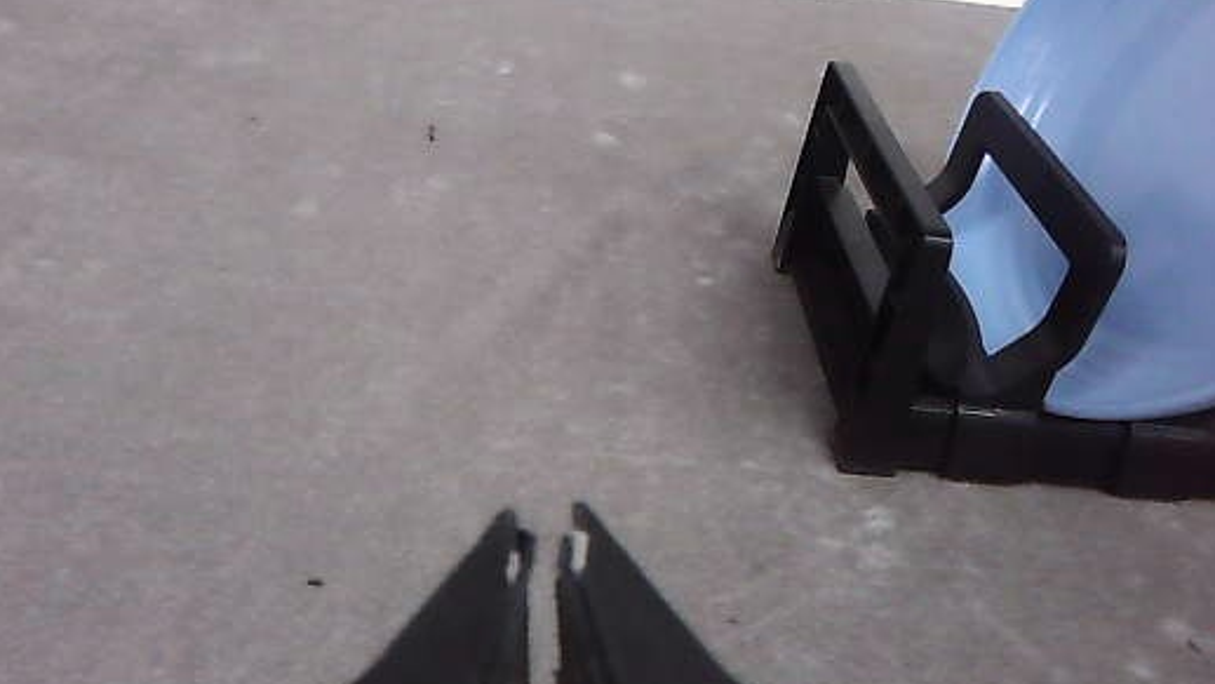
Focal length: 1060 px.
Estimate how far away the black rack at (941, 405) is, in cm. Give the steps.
Actual size ~ 10.5 cm
Edge pixels: (1010, 483), (1040, 139)
Size in the image = sqrt((1040 - 1010)**2 + (483 - 139)**2) = 345 px
Distance = focal length * actual size / size in the image = 1060 * 10.5 / 345 = 32.3 cm
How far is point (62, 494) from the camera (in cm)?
27.0
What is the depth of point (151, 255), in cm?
36.2
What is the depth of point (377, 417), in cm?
30.7
